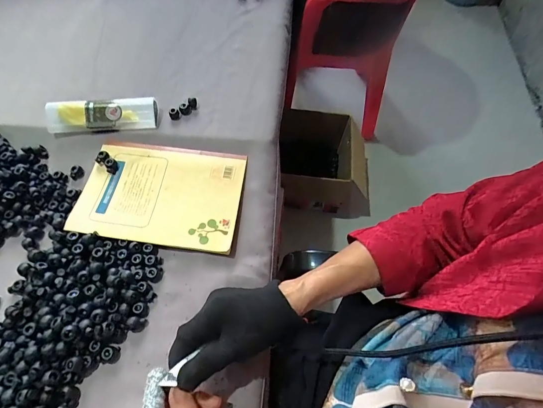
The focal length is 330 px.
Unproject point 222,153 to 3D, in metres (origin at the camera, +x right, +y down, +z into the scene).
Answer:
(-0.070, -0.071, 0.457)

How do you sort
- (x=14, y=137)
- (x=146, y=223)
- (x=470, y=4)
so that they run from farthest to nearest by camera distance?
(x=470, y=4)
(x=14, y=137)
(x=146, y=223)

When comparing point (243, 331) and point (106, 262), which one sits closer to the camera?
point (243, 331)

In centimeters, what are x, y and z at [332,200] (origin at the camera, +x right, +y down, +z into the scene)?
(17.1, -1.1, 93.9)

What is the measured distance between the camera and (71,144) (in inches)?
18.36

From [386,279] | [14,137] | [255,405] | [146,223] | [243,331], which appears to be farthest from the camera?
[14,137]

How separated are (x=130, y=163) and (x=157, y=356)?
252 millimetres

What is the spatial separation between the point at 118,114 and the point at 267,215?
0.258 metres

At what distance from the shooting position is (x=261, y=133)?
472 millimetres

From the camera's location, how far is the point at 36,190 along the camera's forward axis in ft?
1.370

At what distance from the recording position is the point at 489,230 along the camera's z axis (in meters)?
0.313

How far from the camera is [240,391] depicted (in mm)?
329

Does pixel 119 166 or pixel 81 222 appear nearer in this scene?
pixel 81 222

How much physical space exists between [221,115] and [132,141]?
0.135 meters

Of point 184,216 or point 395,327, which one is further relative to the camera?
point 184,216

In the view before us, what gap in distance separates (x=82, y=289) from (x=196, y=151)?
0.733 ft

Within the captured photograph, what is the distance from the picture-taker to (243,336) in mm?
296

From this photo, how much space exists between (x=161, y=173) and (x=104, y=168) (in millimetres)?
82

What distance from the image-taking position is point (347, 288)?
0.359 meters

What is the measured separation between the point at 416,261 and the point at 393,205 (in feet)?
3.903

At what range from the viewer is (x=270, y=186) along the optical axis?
0.446 metres

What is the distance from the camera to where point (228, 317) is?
30.2 cm

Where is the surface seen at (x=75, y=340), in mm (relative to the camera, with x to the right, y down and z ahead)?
(-199, 139, 323)
